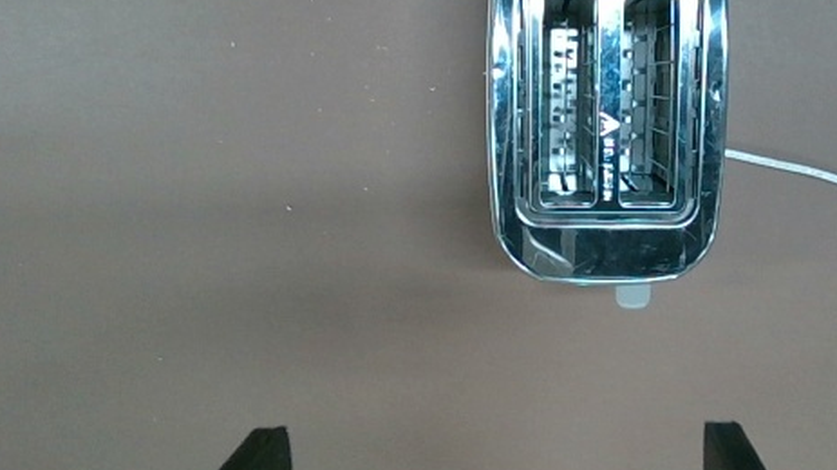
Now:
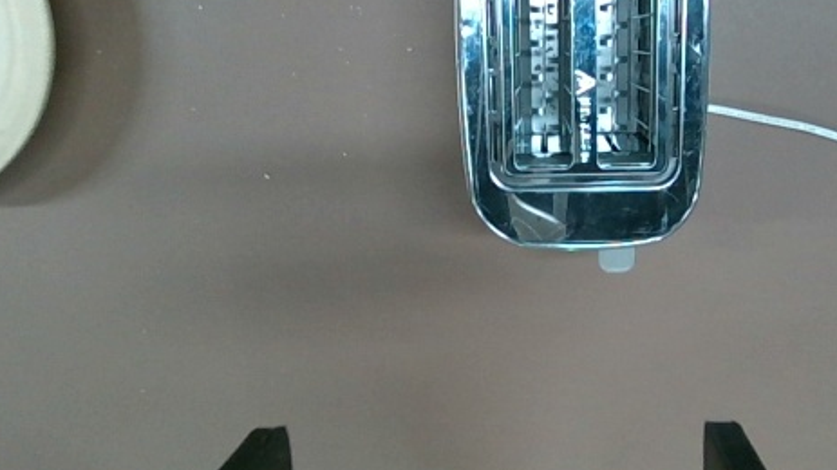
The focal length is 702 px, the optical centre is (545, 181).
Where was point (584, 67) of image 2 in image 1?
[609, 110]
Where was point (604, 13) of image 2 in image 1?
[625, 59]
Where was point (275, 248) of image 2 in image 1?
[294, 279]
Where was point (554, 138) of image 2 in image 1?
[571, 177]
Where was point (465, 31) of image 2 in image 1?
[496, 73]
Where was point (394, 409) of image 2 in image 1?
[405, 442]
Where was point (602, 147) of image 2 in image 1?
[622, 186]
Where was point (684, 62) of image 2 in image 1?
[703, 107]
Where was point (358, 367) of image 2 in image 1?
[370, 400]
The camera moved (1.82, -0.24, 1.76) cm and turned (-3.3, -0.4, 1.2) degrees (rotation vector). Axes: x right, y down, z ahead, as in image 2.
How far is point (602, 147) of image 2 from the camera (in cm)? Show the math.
Same point in image 1: (622, 186)
Lens distortion: small
Corrected for the turn = (622, 186) rotated by (3.3, 0.4, -1.2) degrees = (627, 144)
Disparity in x = 627 - 602 = 25 px
Pixels from centre = 627 - 545 = 82 px
Depth = (focal length × move right - pixels from centre × move ahead) / disparity = (702 × 1.82 - 82 × 1.76) / 25 = (1277.64 - 144.32) / 25 = 1133.32 / 25 = 45.3 cm
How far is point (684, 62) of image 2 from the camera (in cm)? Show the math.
Same point in image 1: (703, 107)
Lens distortion: small
Corrected for the turn = (703, 107) rotated by (3.3, 0.4, -1.2) degrees = (707, 62)
Disparity in x = 707 - 684 = 23 px
Pixels from centre = 707 - 545 = 162 px
Depth = (focal length × move right - pixels from centre × move ahead) / disparity = (702 × 1.82 - 162 × 1.76) / 23 = (1277.64 - 285.12) / 23 = 992.52 / 23 = 43.2 cm
